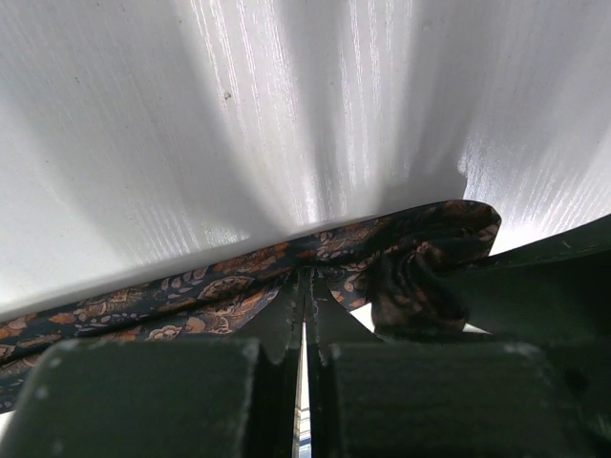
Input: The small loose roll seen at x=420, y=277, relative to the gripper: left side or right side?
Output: Right.
